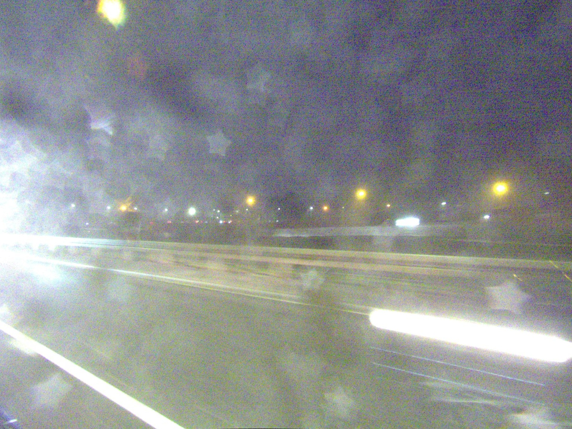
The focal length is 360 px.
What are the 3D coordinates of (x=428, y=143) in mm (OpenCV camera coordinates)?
(4900, -2399, 12678)

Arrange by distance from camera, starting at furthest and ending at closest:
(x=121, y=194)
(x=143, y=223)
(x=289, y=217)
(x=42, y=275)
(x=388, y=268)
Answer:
(x=121, y=194), (x=143, y=223), (x=289, y=217), (x=42, y=275), (x=388, y=268)

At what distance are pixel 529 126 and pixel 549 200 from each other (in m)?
2.34

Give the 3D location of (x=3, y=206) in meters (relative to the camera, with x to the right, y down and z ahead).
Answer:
(-35.50, -1.04, 42.69)

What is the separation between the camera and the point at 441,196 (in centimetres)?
1240

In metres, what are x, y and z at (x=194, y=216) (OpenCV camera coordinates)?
(-4.21, 0.08, 16.14)

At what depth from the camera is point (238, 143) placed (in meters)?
2.42

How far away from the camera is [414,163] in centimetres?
1221

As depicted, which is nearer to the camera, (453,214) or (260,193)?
(453,214)

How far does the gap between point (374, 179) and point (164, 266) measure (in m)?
7.80

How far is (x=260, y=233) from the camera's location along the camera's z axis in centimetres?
1537

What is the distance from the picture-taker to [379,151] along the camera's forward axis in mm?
13711

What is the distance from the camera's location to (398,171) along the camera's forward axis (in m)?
14.0

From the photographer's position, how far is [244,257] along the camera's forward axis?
7.68m

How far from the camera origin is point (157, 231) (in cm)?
1703

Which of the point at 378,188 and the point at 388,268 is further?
the point at 378,188

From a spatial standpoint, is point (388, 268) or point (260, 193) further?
point (260, 193)

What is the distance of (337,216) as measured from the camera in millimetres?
12668

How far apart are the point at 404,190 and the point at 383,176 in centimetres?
124

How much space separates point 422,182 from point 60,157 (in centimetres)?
1789

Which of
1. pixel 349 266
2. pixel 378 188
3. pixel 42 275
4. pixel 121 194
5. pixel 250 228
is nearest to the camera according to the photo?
pixel 349 266

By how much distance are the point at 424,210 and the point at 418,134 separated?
2.94 m

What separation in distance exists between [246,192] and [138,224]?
6.56 m
